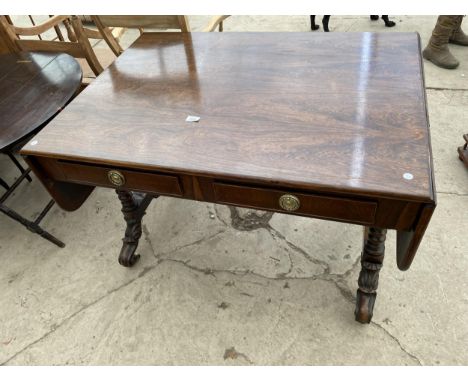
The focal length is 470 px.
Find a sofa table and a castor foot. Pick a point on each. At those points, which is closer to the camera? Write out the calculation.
Sofa table: pixel (256, 132), depth ≈ 113.4 cm
Castor foot: pixel (364, 306), depth ≈ 137.1 cm
Comparison: 113.4 < 137.1
Answer: sofa table
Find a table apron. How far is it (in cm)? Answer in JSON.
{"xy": [221, 192], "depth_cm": 112.6}
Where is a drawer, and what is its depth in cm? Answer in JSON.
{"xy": [297, 202], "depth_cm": 107.1}
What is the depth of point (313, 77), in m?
1.288
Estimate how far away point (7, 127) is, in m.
1.424
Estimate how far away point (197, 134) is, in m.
1.150
